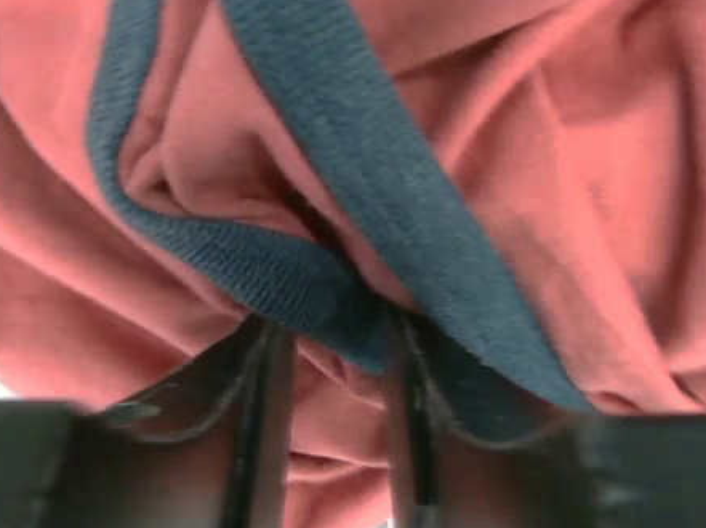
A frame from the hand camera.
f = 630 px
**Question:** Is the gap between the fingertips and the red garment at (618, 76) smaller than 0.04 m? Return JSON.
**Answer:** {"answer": false}

